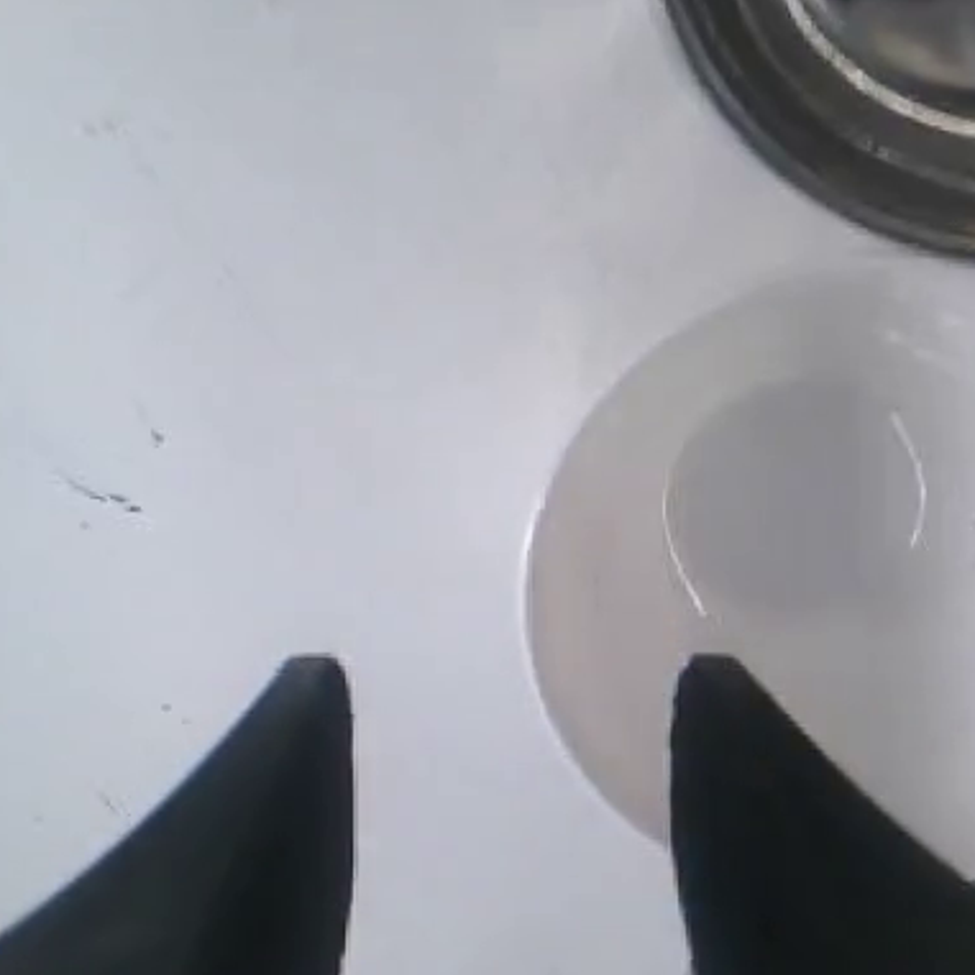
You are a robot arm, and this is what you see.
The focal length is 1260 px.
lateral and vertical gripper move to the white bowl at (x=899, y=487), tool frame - right 8.5 cm, then down 3.8 cm
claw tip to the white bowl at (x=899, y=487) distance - 17.2 cm
